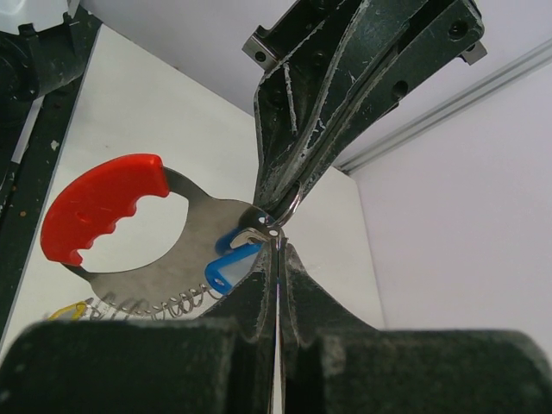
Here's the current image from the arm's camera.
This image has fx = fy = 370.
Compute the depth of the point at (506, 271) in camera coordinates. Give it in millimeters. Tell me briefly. Maybe 691 mm.
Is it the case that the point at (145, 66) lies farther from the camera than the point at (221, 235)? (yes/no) yes
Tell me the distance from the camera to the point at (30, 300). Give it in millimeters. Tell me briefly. I'd say 375 mm.
